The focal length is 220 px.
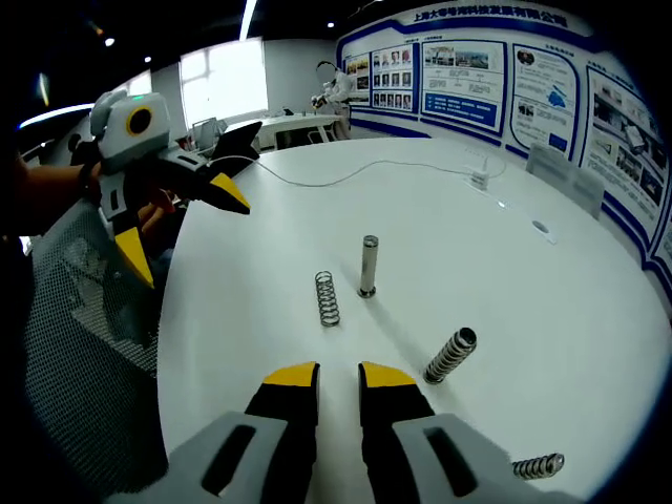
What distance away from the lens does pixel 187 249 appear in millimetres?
259

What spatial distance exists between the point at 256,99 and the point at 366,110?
2.105 metres

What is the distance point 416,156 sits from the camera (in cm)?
56.9

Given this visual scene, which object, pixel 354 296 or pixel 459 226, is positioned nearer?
pixel 354 296

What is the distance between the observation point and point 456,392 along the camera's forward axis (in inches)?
4.83

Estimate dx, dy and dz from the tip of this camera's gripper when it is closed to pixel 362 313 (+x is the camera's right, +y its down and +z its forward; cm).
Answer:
(1.5, -1.6, 5.7)

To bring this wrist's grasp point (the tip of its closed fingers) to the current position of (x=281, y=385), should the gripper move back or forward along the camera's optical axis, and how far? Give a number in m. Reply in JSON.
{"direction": "back", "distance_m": 0.050}

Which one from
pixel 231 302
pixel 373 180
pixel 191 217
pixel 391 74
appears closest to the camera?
pixel 231 302

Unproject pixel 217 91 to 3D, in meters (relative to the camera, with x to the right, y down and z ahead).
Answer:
(-2.270, -3.113, 2.736)

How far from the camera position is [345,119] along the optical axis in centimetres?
214.9

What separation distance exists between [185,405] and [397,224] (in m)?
0.308

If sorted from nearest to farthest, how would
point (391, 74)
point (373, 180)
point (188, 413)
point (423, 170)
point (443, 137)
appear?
point (188, 413), point (373, 180), point (423, 170), point (443, 137), point (391, 74)

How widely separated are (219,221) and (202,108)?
4.419 metres

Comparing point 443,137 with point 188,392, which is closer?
point 188,392

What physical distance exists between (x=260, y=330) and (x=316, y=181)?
0.322 m

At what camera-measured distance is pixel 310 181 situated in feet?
1.352

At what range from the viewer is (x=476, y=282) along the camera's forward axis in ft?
0.664

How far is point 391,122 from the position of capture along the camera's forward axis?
113.47 inches

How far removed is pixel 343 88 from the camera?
192.3 centimetres

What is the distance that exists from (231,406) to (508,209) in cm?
51.2

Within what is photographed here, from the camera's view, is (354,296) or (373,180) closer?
(354,296)

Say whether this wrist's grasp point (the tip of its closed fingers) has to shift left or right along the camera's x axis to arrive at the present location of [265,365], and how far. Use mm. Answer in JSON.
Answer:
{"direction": "left", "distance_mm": 60}

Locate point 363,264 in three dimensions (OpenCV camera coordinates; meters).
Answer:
(0.019, 0.004, 0.174)

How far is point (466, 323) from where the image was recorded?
0.167m

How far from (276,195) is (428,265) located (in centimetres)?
27.7

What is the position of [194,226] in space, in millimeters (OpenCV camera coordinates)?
(-241, -55, 306)

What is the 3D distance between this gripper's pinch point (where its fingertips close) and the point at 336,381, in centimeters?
2.7
